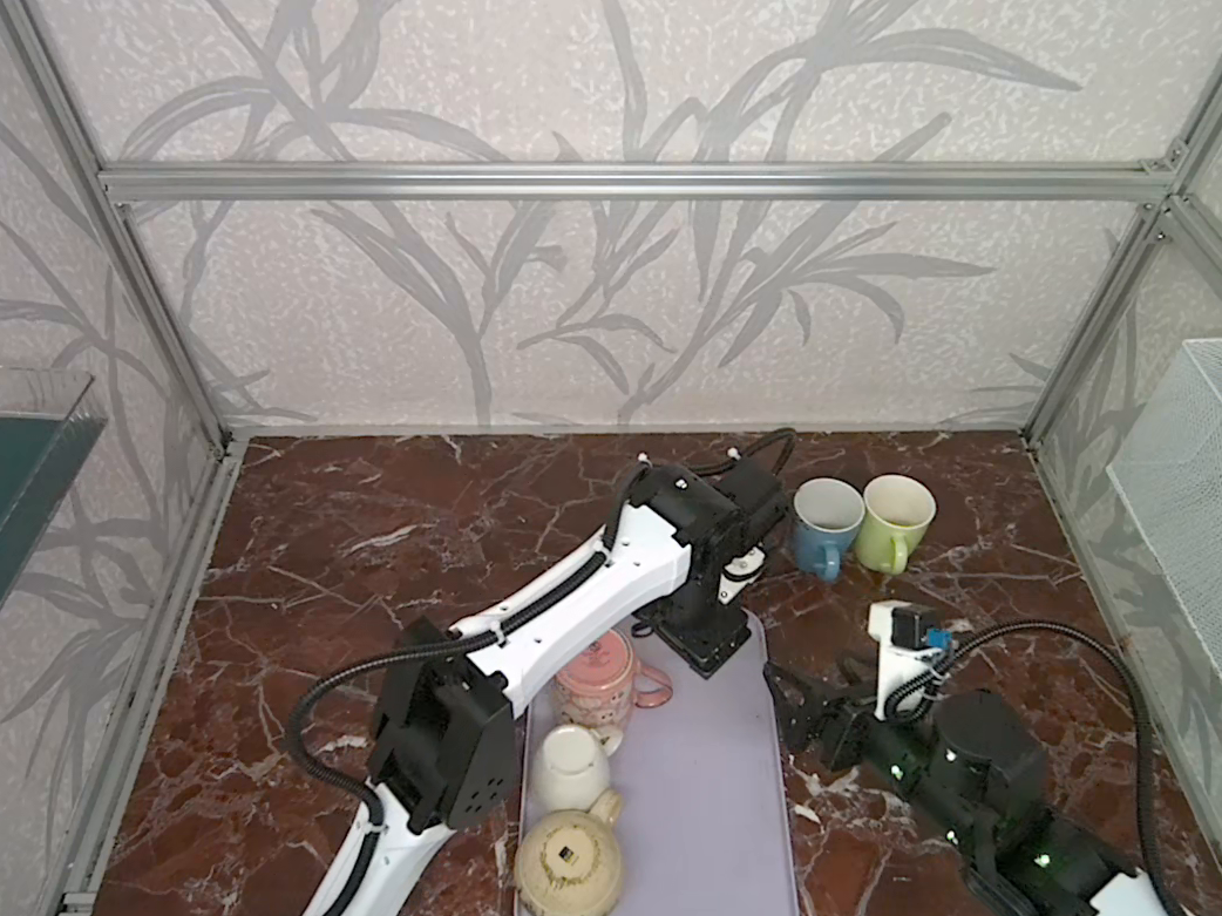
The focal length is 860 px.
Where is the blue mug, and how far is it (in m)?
(829, 508), 1.027 m
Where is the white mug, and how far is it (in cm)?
(571, 772), 81.8 cm
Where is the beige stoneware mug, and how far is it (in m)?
(570, 863), 0.770 m
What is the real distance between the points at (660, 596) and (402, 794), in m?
0.232
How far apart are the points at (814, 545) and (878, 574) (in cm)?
11.5
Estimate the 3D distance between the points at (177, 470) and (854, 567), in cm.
92.5
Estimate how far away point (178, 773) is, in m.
0.918
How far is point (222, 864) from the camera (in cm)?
85.7
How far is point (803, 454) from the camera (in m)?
1.225
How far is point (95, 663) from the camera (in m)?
1.005
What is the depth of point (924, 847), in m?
0.872
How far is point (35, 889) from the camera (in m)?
0.887
